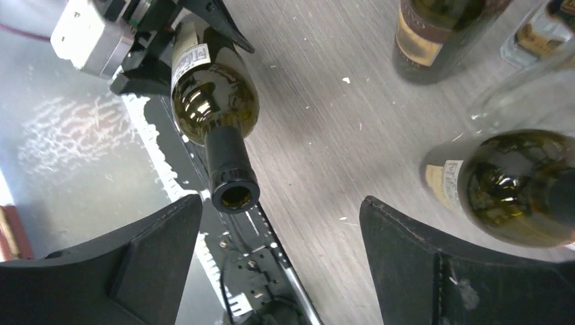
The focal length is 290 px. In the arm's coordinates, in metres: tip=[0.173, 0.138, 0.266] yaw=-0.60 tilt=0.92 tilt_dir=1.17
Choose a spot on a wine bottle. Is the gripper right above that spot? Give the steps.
Wine bottle: at (214, 94)
Going straight down, the gripper lands at: (328, 182)
Gap right in the image ≈ -0.067 m
Gap up in the image ≈ 0.074 m
Image right, in the arm's axes = (cos(yaw), sin(yaw)) = (cos(-0.60), sin(-0.60)) = (0.825, -0.565)
Image up, in the arm's axes = (-sin(yaw), cos(yaw)) = (0.565, 0.825)
Move = gap right * image right + gap up * image up = -0.067 * (0.825, -0.565) + 0.074 * (0.565, 0.825) = (-0.013, 0.099) m
New position = tip + move = (0.173, 0.138) + (-0.013, 0.099) = (0.160, 0.237) m
Length of the move = sqrt((-0.013)^2 + 0.099^2) = 0.100 m
Lined up (within 0.02 m)? 0.100 >= 0.02, so no
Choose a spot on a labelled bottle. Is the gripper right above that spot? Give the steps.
Labelled bottle: at (500, 177)
Going straight down, the gripper lands at: (328, 182)
Gap right in the image ≈ 0.120 m
Gap up in the image ≈ 0.011 m
Image right, in the arm's axes = (cos(yaw), sin(yaw)) = (cos(-0.60), sin(-0.60)) = (0.825, -0.565)
Image up, in the arm's axes = (-sin(yaw), cos(yaw)) = (0.565, 0.825)
Move = gap right * image right + gap up * image up = 0.120 * (0.825, -0.565) + 0.011 * (0.565, 0.825) = (0.105, -0.059) m
New position = tip + move = (0.173, 0.138) + (0.105, -0.059) = (0.278, 0.079) m
Length of the move = sqrt(0.105^2 + (-0.059)^2) = 0.120 m
Lined up (within 0.02 m)? 0.120 >= 0.02, so no
